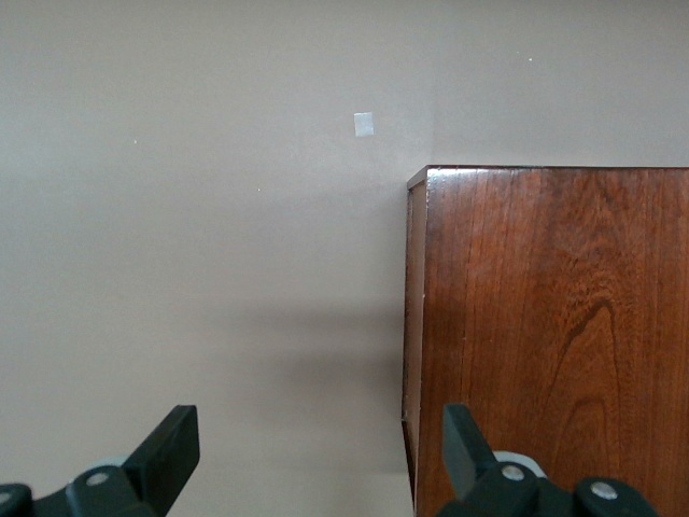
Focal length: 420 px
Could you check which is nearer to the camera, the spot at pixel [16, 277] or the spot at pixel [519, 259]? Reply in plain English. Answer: Of the spot at pixel [16, 277] and the spot at pixel [519, 259], nearest the camera position is the spot at pixel [519, 259].
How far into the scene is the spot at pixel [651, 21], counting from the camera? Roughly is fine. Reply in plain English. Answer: Relative to the camera, the spot at pixel [651, 21] sits at a depth of 0.52 m.
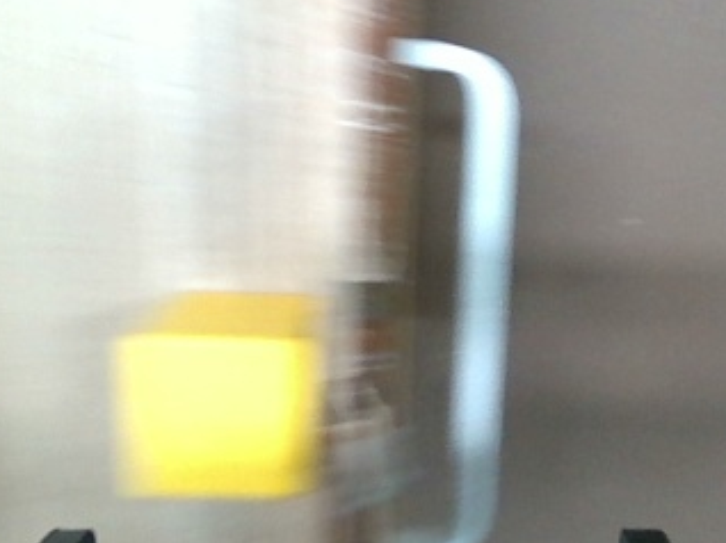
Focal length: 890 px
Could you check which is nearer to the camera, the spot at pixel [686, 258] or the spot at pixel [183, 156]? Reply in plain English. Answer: Of the spot at pixel [686, 258] and the spot at pixel [183, 156], nearest the camera position is the spot at pixel [183, 156].
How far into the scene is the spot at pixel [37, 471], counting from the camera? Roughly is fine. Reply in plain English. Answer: Relative to the camera, the spot at pixel [37, 471] sits at a depth of 0.32 m.
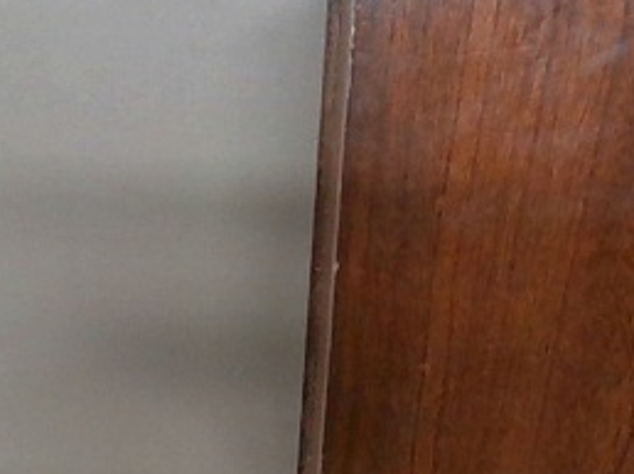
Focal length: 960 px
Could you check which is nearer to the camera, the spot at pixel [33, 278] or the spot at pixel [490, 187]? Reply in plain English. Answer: Of the spot at pixel [33, 278] and the spot at pixel [490, 187], nearest the camera position is the spot at pixel [490, 187].
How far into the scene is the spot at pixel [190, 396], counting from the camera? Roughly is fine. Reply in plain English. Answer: Relative to the camera, the spot at pixel [190, 396] sits at a depth of 0.60 m.
